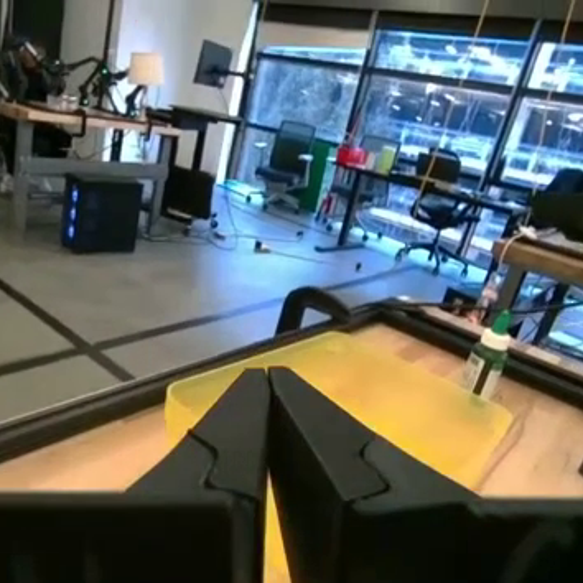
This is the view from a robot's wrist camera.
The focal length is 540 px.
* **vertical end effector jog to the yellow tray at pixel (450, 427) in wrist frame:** 8.7 inches down
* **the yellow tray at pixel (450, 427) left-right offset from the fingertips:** 7.9 inches right
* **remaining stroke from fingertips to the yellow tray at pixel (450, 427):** 12.8 inches
